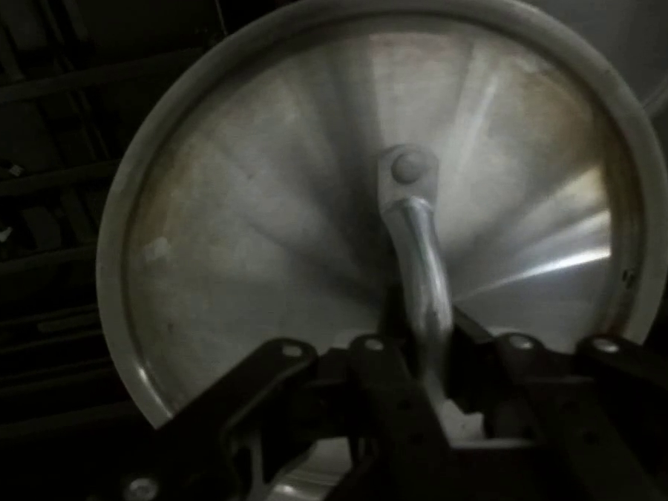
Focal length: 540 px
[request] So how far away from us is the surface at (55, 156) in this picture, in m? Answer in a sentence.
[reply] The estimated depth of the surface at (55, 156) from the camera is 0.339 m.
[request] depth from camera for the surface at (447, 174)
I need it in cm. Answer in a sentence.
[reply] The distance from the camera to the surface at (447, 174) is 16.5 cm.
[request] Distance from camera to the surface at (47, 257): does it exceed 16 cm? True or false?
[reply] true
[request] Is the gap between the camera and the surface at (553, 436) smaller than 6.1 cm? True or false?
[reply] false
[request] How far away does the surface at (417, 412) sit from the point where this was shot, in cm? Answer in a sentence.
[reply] The camera is separated from the surface at (417, 412) by 9.5 cm.
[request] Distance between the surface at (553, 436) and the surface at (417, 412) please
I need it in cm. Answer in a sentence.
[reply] The real-world distance between the surface at (553, 436) and the surface at (417, 412) is approximately 2.2 cm.
